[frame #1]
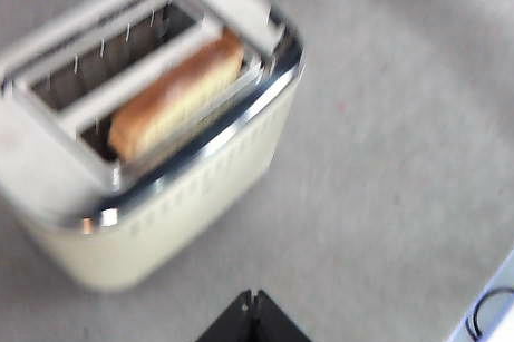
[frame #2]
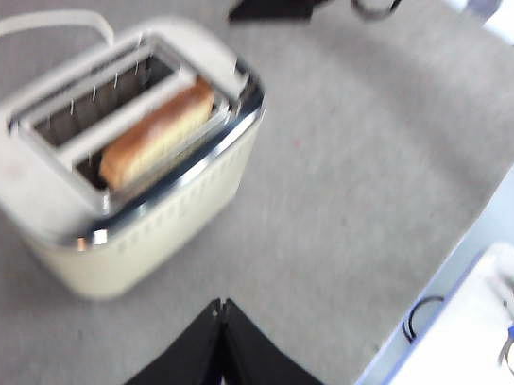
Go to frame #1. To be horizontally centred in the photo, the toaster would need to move right.
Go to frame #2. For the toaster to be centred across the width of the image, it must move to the right.
